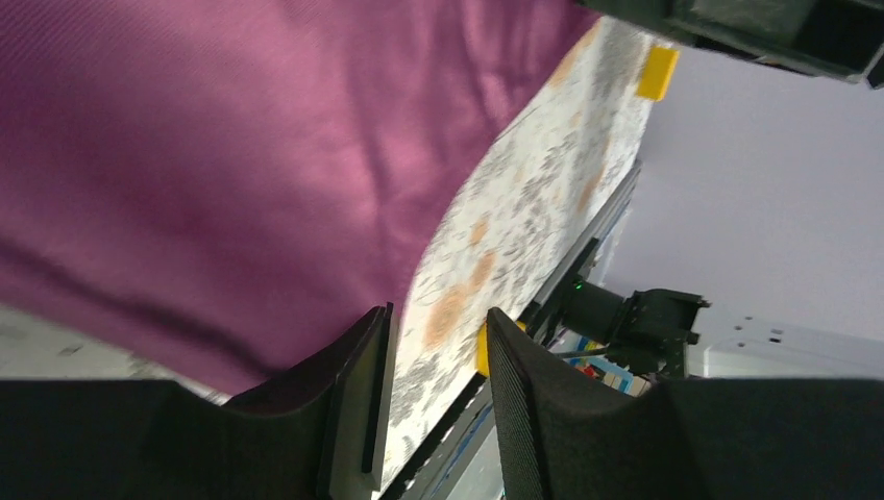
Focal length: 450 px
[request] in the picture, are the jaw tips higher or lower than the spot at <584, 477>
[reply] higher
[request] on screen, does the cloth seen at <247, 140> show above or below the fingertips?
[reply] above
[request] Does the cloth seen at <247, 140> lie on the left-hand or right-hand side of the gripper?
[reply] left
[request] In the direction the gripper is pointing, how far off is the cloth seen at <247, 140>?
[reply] 0.006 metres
